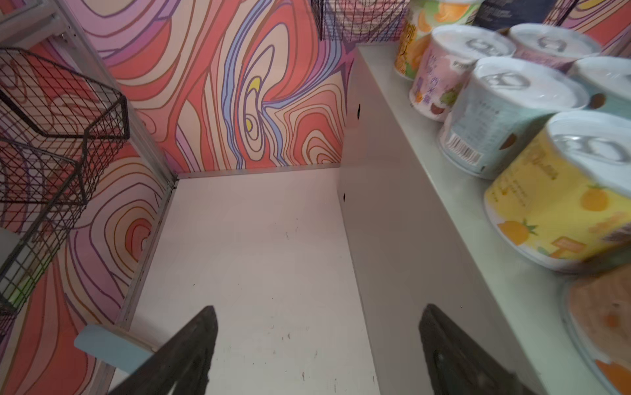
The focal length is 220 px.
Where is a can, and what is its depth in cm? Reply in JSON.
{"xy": [557, 202], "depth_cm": 12.2}
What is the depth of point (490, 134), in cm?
16.4
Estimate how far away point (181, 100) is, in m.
0.532
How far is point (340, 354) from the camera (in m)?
0.403
